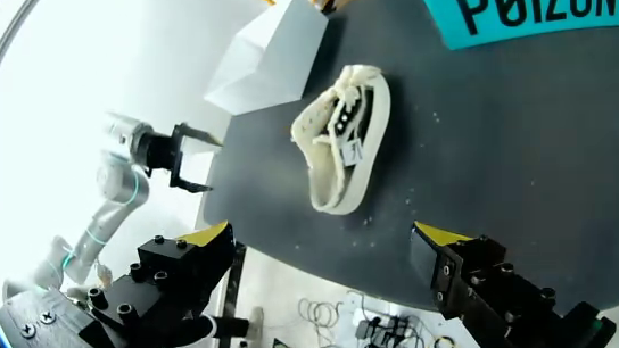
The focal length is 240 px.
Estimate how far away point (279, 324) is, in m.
1.21
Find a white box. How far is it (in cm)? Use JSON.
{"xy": [262, 72], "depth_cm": 50.7}
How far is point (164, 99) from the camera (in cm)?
134.8
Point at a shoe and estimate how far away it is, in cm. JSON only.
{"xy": [338, 132], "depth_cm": 33.3}
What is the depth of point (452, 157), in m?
0.29
